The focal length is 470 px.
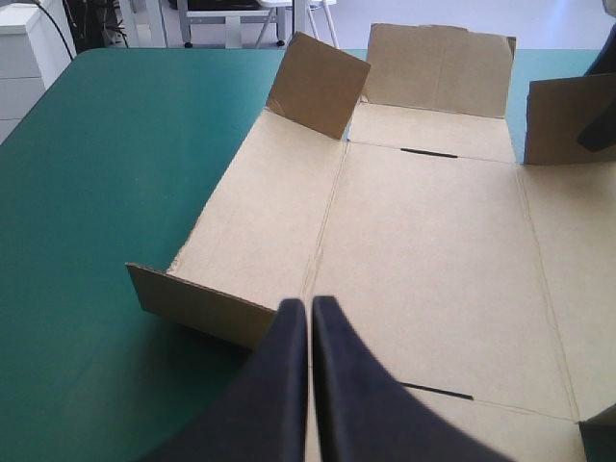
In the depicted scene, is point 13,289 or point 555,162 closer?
point 13,289

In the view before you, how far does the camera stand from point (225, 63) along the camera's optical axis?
0.681 metres

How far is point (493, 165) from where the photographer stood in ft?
1.570

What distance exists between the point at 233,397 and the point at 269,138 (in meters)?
0.369

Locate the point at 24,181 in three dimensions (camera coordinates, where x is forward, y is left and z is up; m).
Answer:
(0.460, 0.267, 0.025)

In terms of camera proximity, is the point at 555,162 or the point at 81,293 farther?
the point at 555,162

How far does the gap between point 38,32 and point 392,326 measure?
1494mm

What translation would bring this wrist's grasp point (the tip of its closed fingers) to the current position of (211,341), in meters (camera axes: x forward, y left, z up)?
(0.205, 0.065, -0.060)

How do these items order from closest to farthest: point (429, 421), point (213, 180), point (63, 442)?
point (429, 421), point (63, 442), point (213, 180)

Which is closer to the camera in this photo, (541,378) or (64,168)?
(541,378)

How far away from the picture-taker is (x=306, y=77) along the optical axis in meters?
0.429

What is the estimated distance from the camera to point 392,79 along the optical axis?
0.547m

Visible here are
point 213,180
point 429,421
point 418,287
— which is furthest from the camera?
point 213,180

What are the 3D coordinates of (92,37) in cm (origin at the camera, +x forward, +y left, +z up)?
(200.9, 88.3, 71.3)

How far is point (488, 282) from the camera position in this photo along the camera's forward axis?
1.182 ft

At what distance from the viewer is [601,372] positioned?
0.311 m

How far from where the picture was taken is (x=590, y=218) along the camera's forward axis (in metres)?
0.420

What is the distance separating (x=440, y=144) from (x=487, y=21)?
2.236 m

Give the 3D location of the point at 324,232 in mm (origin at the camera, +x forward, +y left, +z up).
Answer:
(390, -17, -21)

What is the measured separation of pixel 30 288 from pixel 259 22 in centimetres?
247.4

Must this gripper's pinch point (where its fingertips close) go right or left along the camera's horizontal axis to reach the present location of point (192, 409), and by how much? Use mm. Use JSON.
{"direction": "left", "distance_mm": 69}

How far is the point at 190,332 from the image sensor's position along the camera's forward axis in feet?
1.085

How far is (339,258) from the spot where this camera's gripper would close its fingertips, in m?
0.261

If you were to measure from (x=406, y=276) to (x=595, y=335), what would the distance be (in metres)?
0.132

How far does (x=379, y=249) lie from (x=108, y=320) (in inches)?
8.20

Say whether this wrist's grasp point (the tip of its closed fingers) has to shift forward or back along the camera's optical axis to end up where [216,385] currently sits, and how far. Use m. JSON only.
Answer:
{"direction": "forward", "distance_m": 0.181}

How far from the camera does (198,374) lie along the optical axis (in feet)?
1.005
